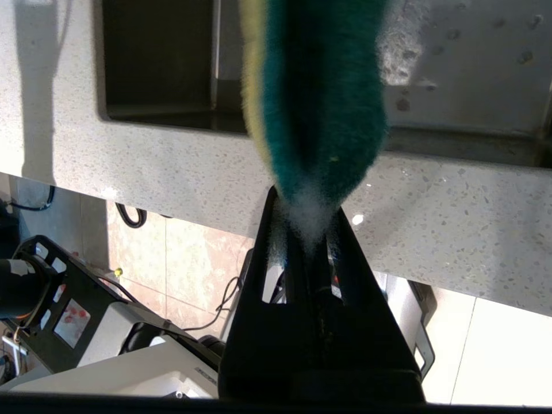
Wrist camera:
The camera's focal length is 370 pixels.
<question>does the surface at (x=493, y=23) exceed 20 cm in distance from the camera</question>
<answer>yep</answer>
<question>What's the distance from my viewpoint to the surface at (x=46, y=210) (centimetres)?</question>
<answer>202.6 cm</answer>
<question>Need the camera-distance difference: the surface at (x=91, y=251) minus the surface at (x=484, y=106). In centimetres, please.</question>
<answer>149.1 cm</answer>
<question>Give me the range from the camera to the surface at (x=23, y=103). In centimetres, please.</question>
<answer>51.4 cm</answer>
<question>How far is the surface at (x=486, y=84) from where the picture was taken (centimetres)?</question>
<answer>40.9 cm</answer>
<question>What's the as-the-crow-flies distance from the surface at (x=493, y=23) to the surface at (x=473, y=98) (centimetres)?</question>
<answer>7.6 cm</answer>
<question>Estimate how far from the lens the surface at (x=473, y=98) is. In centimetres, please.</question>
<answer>41.8 cm</answer>
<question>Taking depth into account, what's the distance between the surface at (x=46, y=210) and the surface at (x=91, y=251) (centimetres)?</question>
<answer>40.1 cm</answer>
